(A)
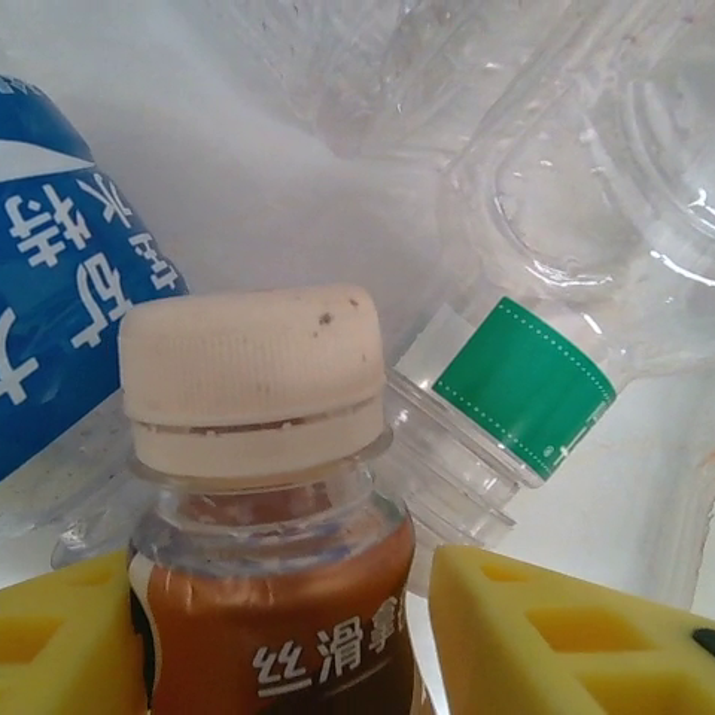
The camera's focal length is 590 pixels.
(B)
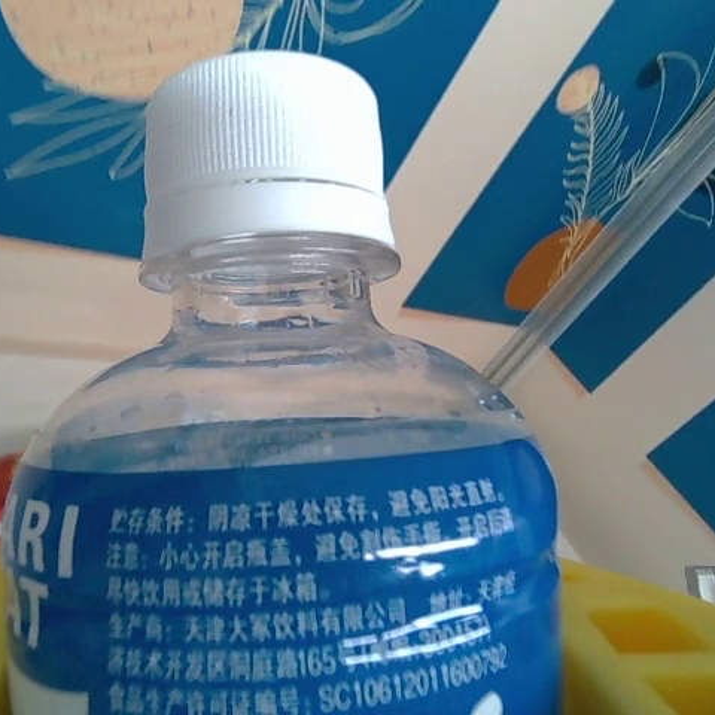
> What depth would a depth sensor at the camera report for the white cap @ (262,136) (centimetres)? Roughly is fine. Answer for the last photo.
Close to 8 centimeters.
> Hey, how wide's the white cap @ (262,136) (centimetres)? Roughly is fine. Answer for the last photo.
Best guess: 3 centimeters.
